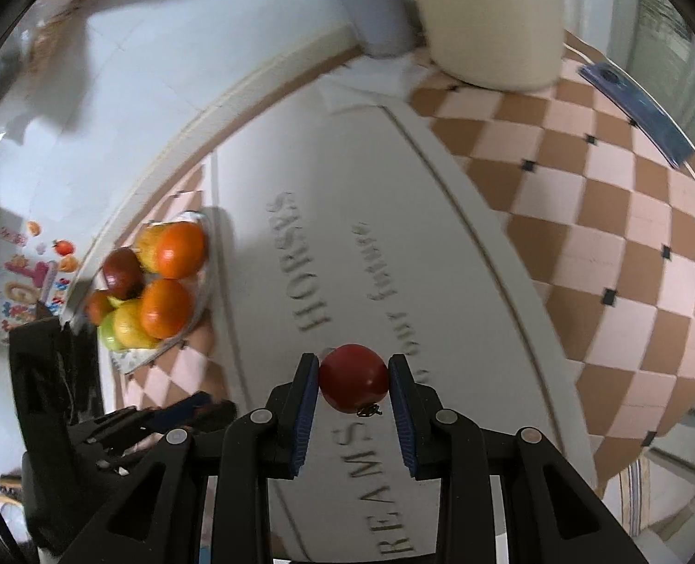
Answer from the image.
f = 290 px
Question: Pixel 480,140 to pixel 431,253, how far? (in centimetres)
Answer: approx. 11.4 cm

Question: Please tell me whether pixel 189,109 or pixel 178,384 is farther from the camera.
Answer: pixel 189,109

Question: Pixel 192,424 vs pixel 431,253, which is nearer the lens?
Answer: pixel 192,424

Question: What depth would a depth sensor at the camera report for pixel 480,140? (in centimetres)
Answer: approx. 20.4 cm

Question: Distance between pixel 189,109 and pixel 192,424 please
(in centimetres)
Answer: approx. 41.4 cm

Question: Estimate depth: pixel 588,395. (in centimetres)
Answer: approx. 12.8 cm

